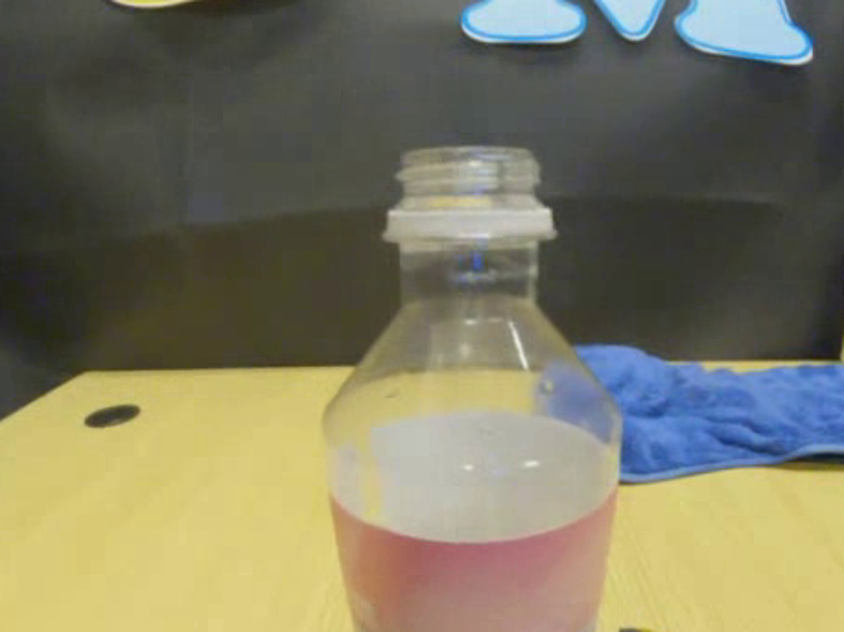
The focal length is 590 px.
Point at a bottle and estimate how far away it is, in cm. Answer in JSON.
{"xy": [470, 426], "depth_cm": 10.3}
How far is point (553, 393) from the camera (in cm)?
10.6
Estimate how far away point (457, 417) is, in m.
0.103
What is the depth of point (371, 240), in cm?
56.2
